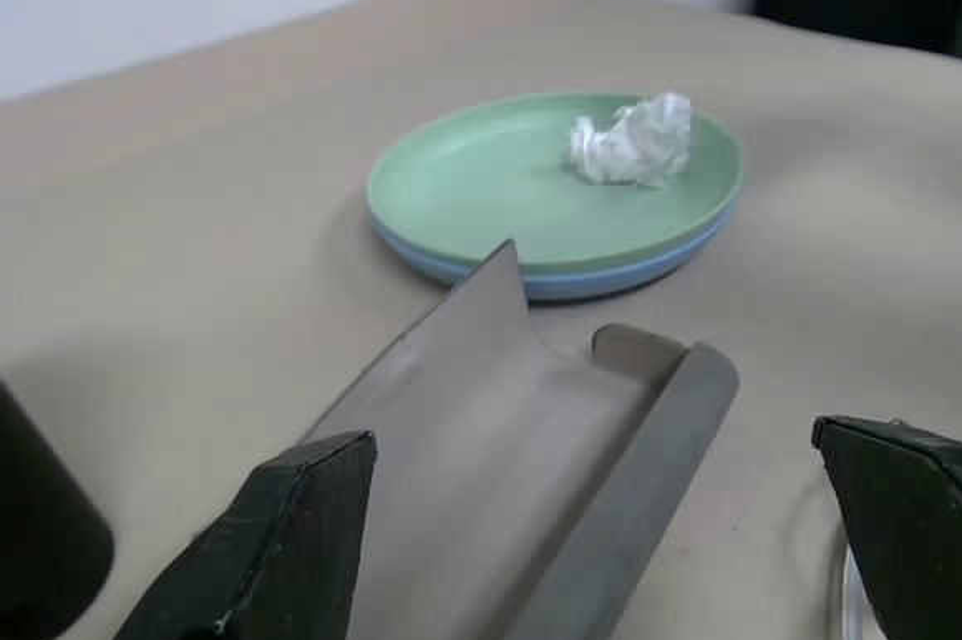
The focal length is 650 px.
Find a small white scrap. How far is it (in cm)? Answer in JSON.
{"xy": [642, 148], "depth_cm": 34.9}
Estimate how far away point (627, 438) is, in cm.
21.6
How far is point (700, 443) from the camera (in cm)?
19.4
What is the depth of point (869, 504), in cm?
9.0
